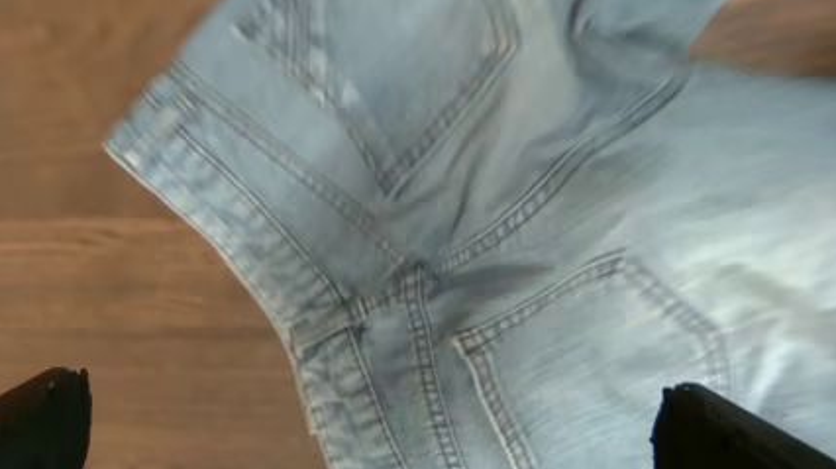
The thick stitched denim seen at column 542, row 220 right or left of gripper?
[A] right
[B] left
[A]
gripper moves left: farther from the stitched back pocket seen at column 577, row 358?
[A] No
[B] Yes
[B]
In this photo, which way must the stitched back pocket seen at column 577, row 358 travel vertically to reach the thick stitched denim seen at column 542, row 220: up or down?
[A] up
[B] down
[A]
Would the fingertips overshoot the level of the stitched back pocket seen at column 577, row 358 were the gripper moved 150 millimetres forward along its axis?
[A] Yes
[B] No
[B]
